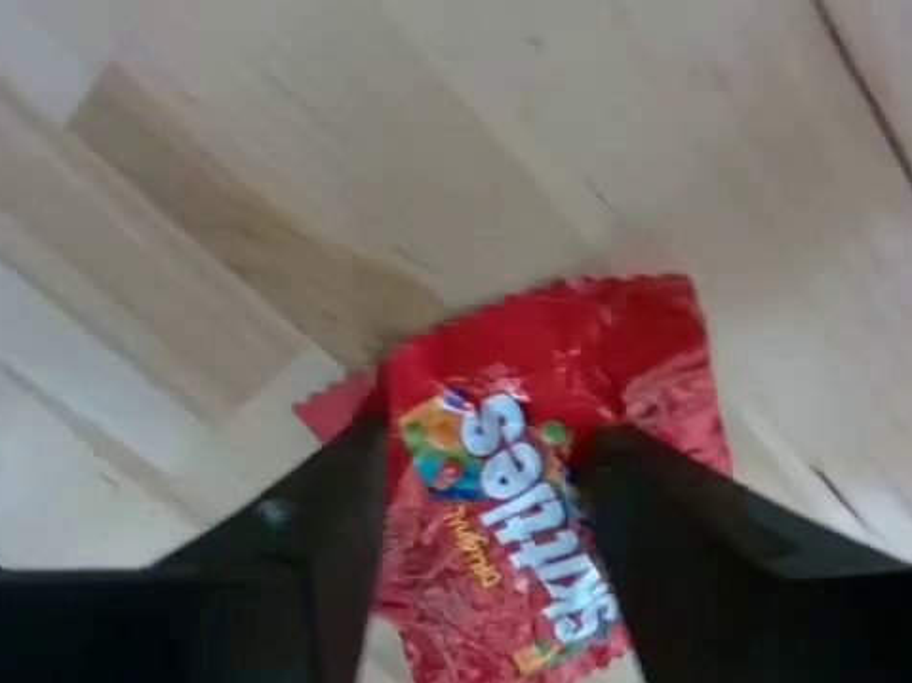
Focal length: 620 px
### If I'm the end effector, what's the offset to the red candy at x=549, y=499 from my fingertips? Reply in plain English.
The displacement from the fingertips to the red candy at x=549, y=499 in the end-effector frame is 8 mm right, 7 mm down and 6 mm back.

